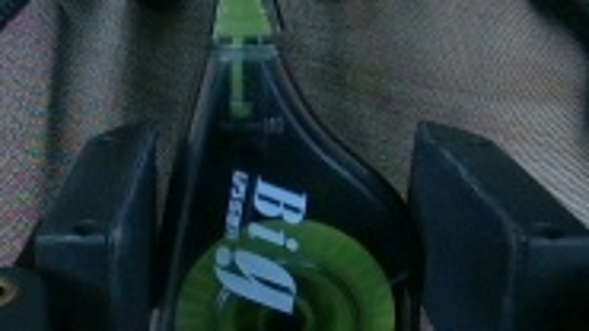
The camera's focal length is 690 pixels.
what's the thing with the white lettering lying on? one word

fabric

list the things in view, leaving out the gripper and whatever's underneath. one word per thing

dispenser

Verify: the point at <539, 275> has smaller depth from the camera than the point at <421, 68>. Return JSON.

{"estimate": true}

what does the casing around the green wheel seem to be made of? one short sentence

it looks like smooth, see-through plastic.

